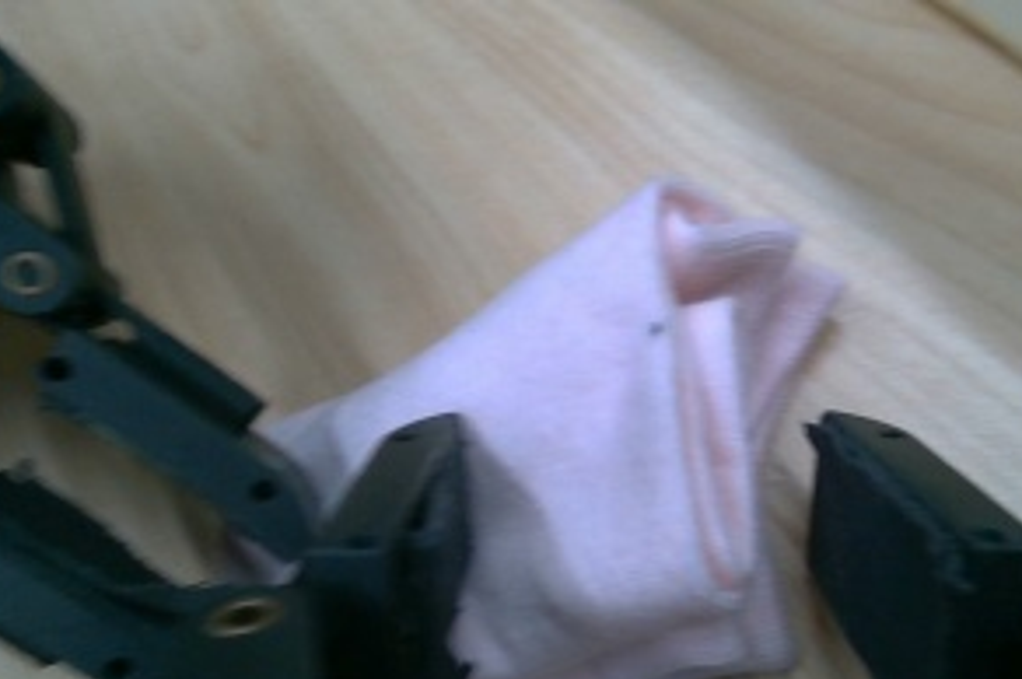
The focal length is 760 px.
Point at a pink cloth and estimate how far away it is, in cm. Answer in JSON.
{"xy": [617, 376], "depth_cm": 8.1}
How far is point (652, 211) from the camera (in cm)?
8.6
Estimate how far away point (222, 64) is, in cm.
19.3
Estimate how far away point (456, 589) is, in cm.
8.0
